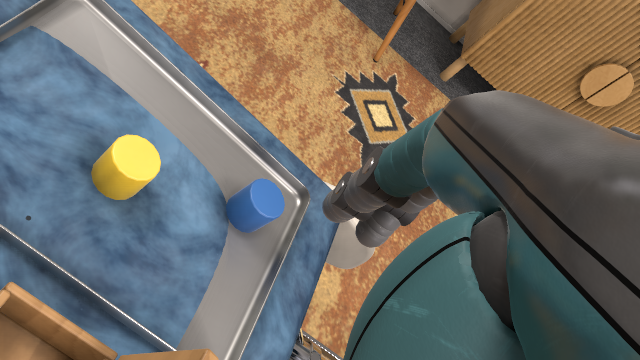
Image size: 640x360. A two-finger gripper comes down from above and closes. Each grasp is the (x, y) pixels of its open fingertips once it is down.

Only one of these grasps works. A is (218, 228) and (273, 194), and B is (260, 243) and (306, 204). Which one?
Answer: A

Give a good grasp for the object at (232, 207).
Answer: [[230, 182], [265, 238]]

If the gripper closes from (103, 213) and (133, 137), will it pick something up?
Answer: Yes

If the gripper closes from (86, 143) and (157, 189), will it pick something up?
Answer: Yes

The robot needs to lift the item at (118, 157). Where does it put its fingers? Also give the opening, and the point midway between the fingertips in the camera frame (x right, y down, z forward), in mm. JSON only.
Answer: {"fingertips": [[89, 145], [148, 200]], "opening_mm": 62, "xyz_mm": [-159, -5, 426]}

